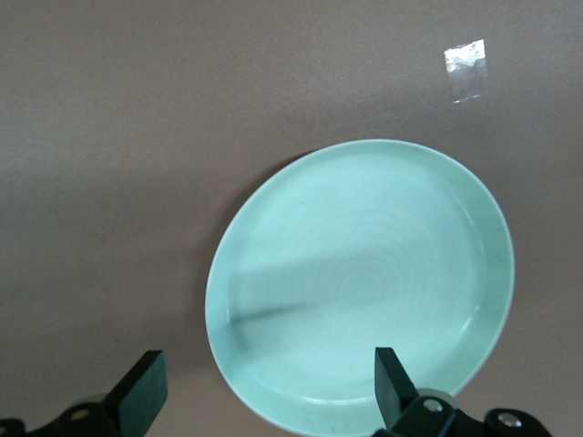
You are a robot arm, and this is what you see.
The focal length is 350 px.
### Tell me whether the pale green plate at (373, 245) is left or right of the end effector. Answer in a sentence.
To center on the pale green plate at (373, 245), the arm must translate right.

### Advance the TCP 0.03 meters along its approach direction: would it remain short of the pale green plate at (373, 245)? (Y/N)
Y.

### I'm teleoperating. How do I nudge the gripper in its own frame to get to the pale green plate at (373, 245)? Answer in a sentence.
The hand-frame displacement from the fingertips to the pale green plate at (373, 245) is 0.058 meters right, 0.044 meters up and 0.051 meters forward.

